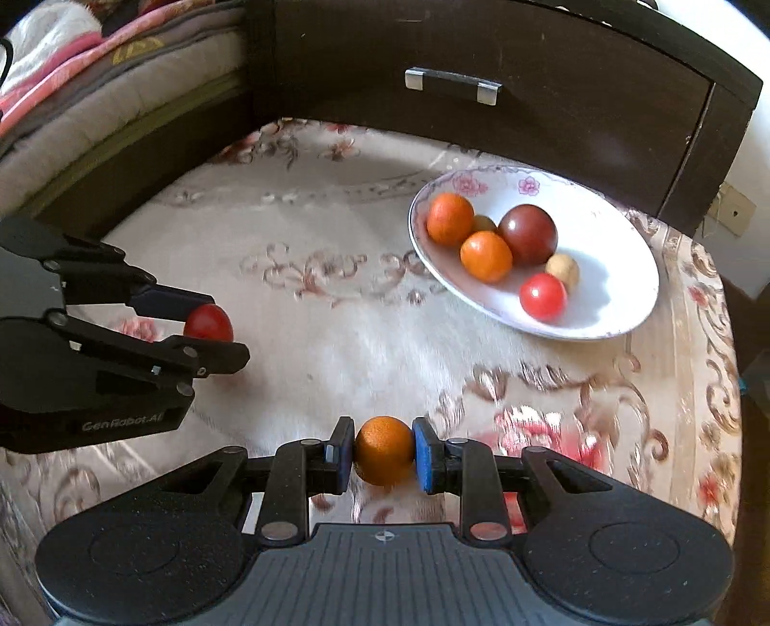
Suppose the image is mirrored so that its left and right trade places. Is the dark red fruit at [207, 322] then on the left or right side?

Right.

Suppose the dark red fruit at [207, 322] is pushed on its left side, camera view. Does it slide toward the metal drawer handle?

Yes.

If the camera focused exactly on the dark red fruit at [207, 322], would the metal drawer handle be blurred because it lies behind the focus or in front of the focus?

Behind the focus.

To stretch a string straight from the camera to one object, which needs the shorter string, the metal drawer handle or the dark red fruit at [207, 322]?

The dark red fruit.

